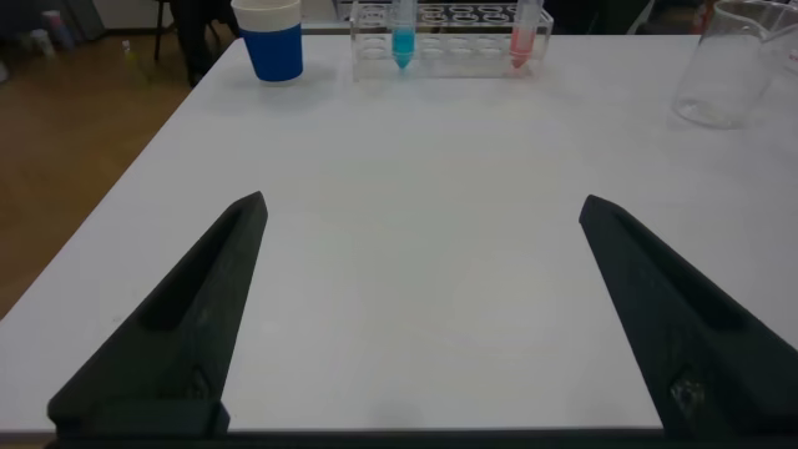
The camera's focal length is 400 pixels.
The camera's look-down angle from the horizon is 44°.
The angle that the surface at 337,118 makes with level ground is 0°.
